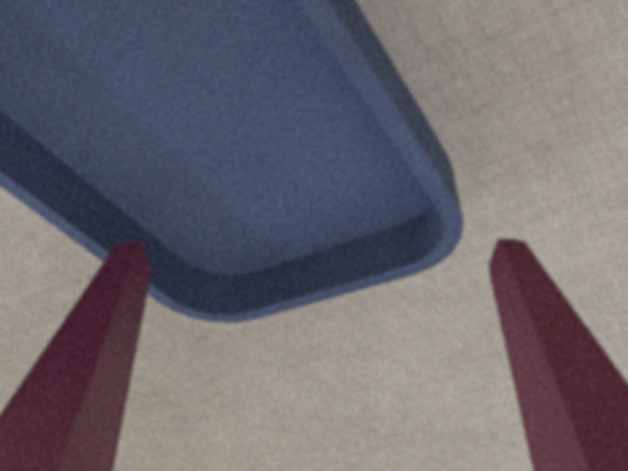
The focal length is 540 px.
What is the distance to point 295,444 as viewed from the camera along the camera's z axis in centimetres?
30.7

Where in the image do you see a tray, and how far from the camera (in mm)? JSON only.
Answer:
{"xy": [165, 66], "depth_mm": 118}

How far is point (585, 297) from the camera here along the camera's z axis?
18.8 centimetres

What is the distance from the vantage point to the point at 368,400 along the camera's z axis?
260 mm

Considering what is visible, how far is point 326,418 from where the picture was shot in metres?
0.28

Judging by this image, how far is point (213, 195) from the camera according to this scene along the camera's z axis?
0.15m

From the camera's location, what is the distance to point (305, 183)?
14.7 cm
